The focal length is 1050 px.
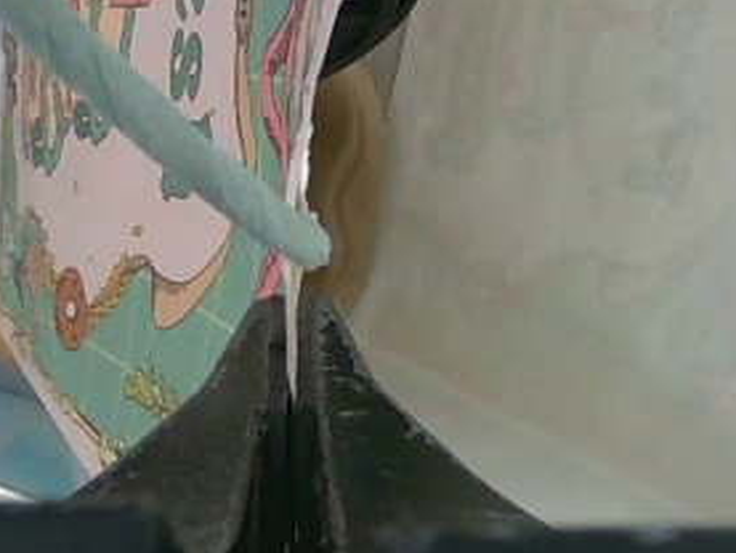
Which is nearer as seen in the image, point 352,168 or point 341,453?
point 341,453

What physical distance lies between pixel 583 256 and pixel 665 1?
2.58 inches

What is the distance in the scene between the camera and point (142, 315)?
0.631 ft

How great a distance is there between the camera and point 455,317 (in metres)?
0.30

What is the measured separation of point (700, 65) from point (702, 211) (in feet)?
0.12

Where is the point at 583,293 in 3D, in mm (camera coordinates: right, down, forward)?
(53, 4, 262)

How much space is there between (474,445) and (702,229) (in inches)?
3.33

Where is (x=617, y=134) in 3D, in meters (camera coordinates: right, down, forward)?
(0.062, -0.036, 0.261)

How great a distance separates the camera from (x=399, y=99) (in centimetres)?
33.3

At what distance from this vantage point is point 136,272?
195 mm

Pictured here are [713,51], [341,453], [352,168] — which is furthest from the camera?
[352,168]

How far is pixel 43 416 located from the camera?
1.127ft

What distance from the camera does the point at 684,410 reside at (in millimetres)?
230

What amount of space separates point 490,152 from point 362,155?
54 millimetres

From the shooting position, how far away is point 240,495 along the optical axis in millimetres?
81

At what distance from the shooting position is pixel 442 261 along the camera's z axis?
31.3cm

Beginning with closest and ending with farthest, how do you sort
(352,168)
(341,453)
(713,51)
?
(341,453)
(713,51)
(352,168)

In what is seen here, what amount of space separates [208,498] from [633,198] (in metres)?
0.19

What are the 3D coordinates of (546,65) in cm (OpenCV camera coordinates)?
(4.8, -5.8, 28.4)

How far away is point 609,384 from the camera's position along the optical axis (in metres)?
0.25

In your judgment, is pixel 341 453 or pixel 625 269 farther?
pixel 625 269

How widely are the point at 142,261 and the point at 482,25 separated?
0.15 metres
